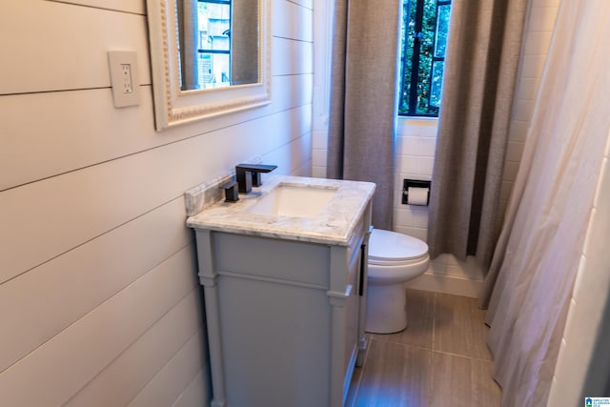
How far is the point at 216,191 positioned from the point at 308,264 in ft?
1.45

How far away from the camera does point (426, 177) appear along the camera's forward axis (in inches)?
101

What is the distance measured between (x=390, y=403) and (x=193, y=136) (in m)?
1.39

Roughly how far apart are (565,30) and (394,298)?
1.47 meters

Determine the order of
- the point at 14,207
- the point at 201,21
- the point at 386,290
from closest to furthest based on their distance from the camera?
the point at 14,207 → the point at 201,21 → the point at 386,290

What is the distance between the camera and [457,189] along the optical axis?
8.08 ft

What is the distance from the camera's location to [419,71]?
8.33ft

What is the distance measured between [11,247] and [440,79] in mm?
2324

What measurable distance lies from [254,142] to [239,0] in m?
0.55

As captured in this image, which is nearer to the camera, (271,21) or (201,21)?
(201,21)

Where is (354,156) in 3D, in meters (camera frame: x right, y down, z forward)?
(0.29, -0.28, 2.55)

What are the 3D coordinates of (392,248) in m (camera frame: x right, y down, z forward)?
(0.45, 0.23, 2.24)

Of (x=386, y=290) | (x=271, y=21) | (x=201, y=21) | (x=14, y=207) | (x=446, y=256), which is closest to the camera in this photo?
(x=14, y=207)

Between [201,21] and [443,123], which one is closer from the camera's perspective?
[201,21]

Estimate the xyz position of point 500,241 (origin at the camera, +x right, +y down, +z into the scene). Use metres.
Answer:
(1.04, 0.20, 2.29)

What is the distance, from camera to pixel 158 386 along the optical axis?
132 centimetres

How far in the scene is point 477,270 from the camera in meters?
2.64

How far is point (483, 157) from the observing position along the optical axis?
7.88 feet

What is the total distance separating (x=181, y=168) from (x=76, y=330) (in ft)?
1.83

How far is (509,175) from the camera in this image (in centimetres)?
243

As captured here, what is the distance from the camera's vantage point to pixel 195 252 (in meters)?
1.48

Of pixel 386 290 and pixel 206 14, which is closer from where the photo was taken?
pixel 206 14

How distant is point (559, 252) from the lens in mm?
1521
